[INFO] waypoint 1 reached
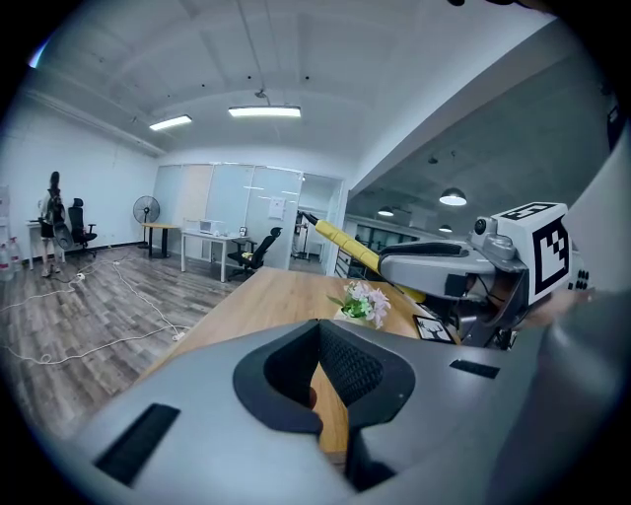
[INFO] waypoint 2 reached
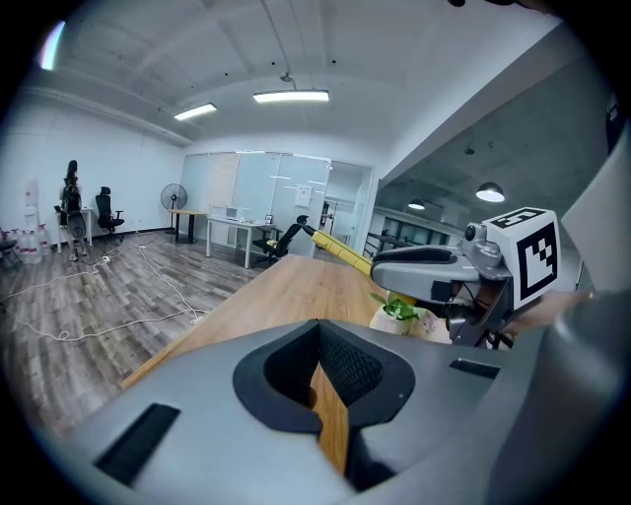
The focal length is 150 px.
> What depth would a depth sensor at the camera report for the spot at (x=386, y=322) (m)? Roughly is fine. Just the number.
0.4
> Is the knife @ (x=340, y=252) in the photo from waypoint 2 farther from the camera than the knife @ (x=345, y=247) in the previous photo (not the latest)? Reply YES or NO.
YES
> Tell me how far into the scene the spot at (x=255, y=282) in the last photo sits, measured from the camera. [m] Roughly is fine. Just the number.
0.6
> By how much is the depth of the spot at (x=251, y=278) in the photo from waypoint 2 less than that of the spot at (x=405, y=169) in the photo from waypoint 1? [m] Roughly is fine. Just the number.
0.9
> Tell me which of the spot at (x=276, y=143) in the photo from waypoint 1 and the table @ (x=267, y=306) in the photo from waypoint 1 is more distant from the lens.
spot at (x=276, y=143) in the photo from waypoint 1
